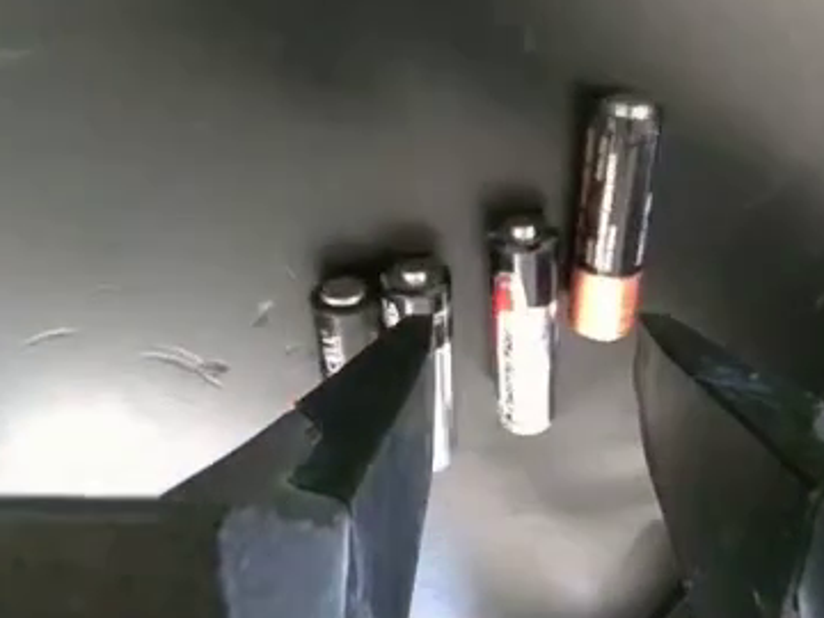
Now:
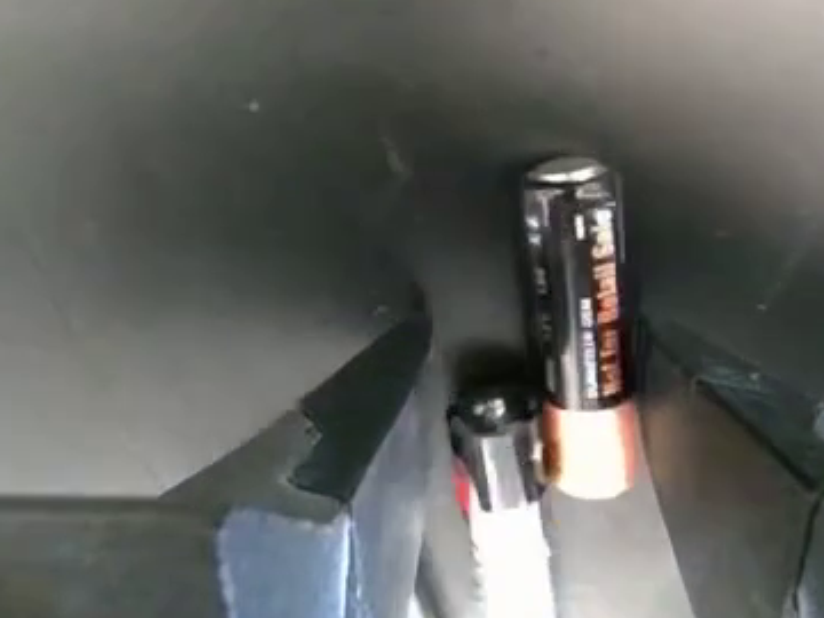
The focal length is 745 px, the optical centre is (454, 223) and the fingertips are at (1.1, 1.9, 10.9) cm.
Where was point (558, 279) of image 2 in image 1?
[605, 183]
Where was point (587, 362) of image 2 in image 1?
[614, 246]
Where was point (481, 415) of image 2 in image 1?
[517, 237]
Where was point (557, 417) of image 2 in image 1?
[582, 276]
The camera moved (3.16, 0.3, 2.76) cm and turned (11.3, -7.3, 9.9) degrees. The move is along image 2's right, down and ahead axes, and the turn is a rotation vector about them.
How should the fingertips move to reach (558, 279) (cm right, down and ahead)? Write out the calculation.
Match in image 1: (605, 183)
Lens distortion: small
Without the rotation = (605, 183) rotated by (-11.3, 7.3, -9.9) degrees = (711, 296)
Shift in x = 711 - 558 = 153 px
Pixels from centre = 711 - 454 = 257 px
Depth = (focal length × move right - pixels from centre × move ahead) / shift = (745 × 3.16 - 257 × 2.76) / 153 = (2354.2 - 709.32) / 153 = 1644.88 / 153 = 10.8 cm
Right of the camera = (x - centre x) × depth / focal length = (558 - 454) × 10.8 / 745 = 1.5 cm
Down from the camera = (y - centre y) × depth / focal length = (279 - 223) × 10.8 / 745 = 0.8 cm
Offset = (right, down, depth) - fingertips = (1.5, 0.8, 10.8) - (1.1, 1.9, 10.9) = (0.4, -1.1, -0.1) cm
Between the fingers? maybe
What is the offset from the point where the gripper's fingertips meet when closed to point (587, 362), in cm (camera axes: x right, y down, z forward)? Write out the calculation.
Match in image 1: (614, 246)
Lens distortion: small
Without the rotation = (614, 246) rotated by (-11.3, 7.3, -9.9) degrees = (736, 361)
Shift in x = 736 - 587 = 149 px
Pixels from centre = 736 - 454 = 282 px
Depth = (focal length × move right - pixels from centre × move ahead) / shift = (745 × 3.16 - 282 × 2.76) / 149 = (2354.2 - 778.32) / 149 = 1575.88 / 149 = 10.6 cm
Right of the camera = (x - centre x) × depth / focal length = (587 - 454) × 10.6 / 745 = 1.9 cm
Down from the camera = (y - centre y) × depth / focal length = (362 - 223) × 10.6 / 745 = 2.0 cm
Offset = (right, down, depth) - fingertips = (1.9, 2.0, 10.6) - (1.1, 1.9, 10.9) = (0.8, 0.1, -0.3) cm
Between the fingers? yes
